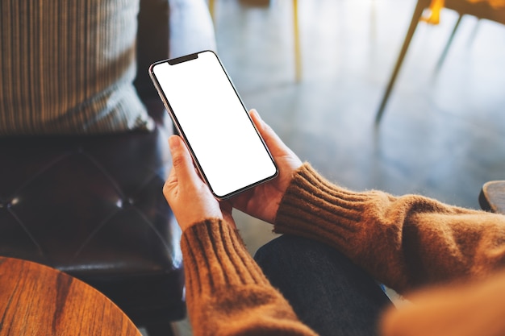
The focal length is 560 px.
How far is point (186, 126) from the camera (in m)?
0.554
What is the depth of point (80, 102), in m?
0.611
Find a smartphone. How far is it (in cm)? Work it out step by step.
Position in the image: (214, 123)
Edge pixels: (175, 59), (251, 186)
Apparent size = √((251 - 175)² + (186 - 59)²) = 148 px
True size ≈ 14.9 cm
Depth = focal length × true size / apparent size = 560 × 14.9 / 148 = 56.4 cm
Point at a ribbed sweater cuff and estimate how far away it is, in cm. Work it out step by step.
Position in the image: (321, 210)
Edge pixels: (284, 195), (362, 229)
Apparent size = √((362 - 284)² + (229 - 195)²) = 85 px
True size ≈ 7.8 cm
Depth = focal length × true size / apparent size = 560 × 7.8 / 85 = 51.4 cm
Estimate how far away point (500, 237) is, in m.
0.436
